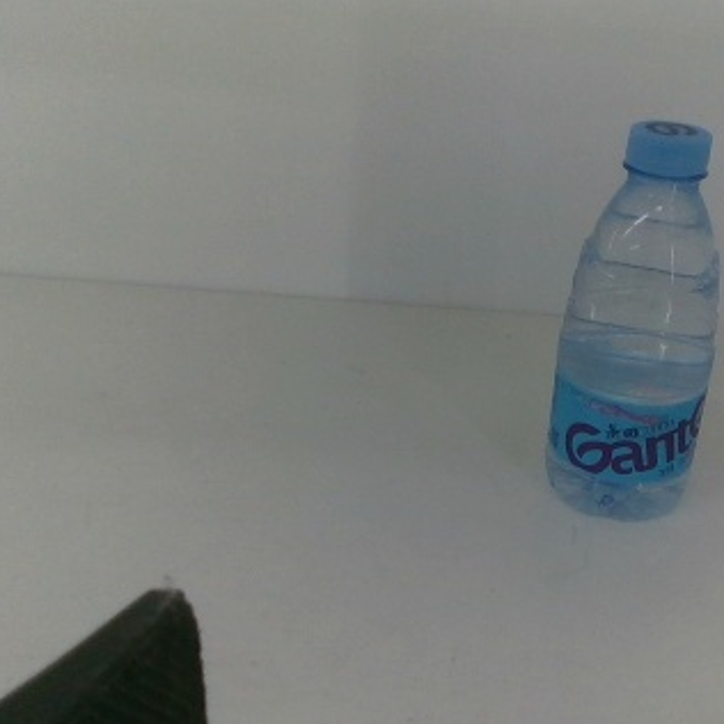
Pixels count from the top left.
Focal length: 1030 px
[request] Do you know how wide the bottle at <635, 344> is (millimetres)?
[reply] 59
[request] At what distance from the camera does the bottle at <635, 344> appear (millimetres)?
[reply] 408
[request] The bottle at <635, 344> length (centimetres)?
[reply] 16
